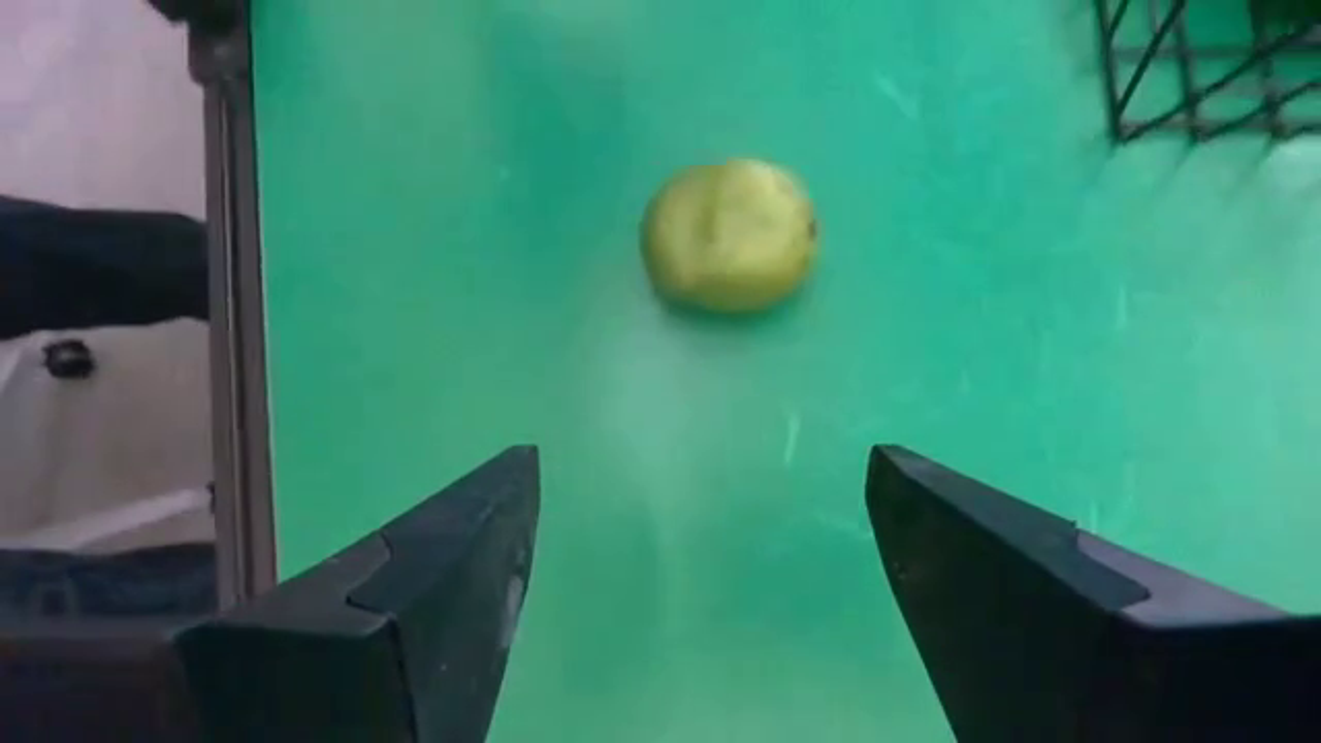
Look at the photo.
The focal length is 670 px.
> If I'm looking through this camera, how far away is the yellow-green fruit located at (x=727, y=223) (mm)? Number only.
199
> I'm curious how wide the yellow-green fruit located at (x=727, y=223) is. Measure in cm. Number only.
5.3
